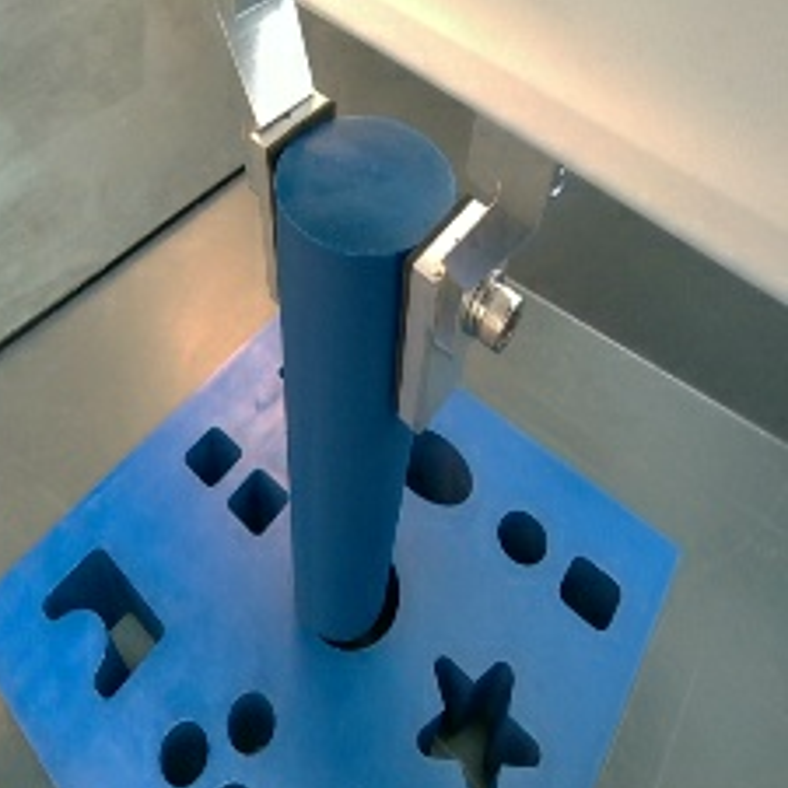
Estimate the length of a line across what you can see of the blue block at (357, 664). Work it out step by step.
Real size ≈ 24.8 cm
Edge pixels: (35, 546), (604, 755)
Size in the image = sqrt((604 - 35)^2 + (755 - 546)^2) = 606 px
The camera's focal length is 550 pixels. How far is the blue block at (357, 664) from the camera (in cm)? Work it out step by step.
Distance from the camera = focal length * real size / size in the image = 550 * 24.8 / 606 = 22.5 cm
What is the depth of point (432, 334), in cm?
10.8
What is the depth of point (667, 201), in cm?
7.1
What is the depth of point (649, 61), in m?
0.068
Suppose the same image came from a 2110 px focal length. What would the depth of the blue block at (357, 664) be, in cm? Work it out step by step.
Distance from the camera = focal length * real size / size in the image = 2110 * 24.8 / 606 = 86.3 cm
